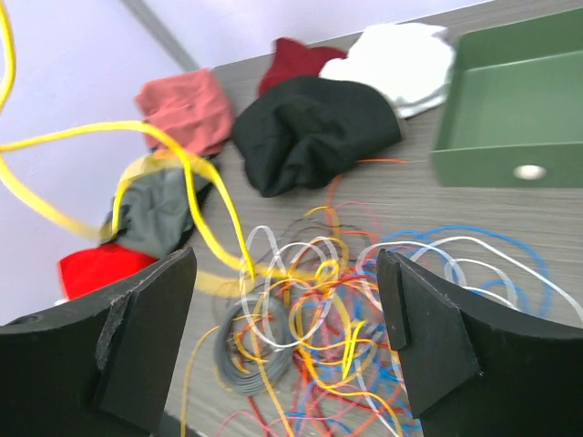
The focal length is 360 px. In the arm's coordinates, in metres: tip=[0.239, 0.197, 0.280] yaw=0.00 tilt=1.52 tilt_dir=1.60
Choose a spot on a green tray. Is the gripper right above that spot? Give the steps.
Green tray: at (513, 111)
Spot straight below the gripper: (429, 380)
Error right in the picture ~ 0.163 m
Error up in the picture ~ 0.284 m
Picture right, in the arm's axes = (cos(yaw), sin(yaw)) = (cos(0.00), sin(0.00)) = (1.000, 0.000)
Picture up, in the arm's axes = (-sin(yaw), cos(yaw)) = (0.000, 1.000)
Move = error right * picture right + error up * picture up = 0.163 * (1.000, 0.000) + 0.284 * (0.000, 1.000) = (0.163, 0.284) m
New position = tip + move = (0.239, 0.197) + (0.163, 0.284) = (0.402, 0.481) m
Distance to move = sqrt(0.163**2 + 0.284**2) = 0.327 m
Lined up (within 0.02 m)? 0.327 >= 0.02, so no
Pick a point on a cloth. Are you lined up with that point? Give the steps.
Cloth: at (306, 131)
Spot straight below the gripper: (429, 380)
Error right in the picture ~ -0.086 m
Error up in the picture ~ 0.326 m
Picture right, in the arm's axes = (cos(yaw), sin(yaw)) = (cos(0.00), sin(0.00)) = (1.000, 0.000)
Picture up, in the arm's axes = (-sin(yaw), cos(yaw)) = (0.000, 1.000)
Move = error right * picture right + error up * picture up = -0.086 * (1.000, 0.000) + 0.326 * (0.000, 1.000) = (-0.086, 0.326) m
New position = tip + move = (0.239, 0.197) + (-0.086, 0.326) = (0.153, 0.523) m
Distance to move = sqrt((-0.086)**2 + 0.326**2) = 0.337 m
Lined up (within 0.02 m)? 0.337 >= 0.02, so no
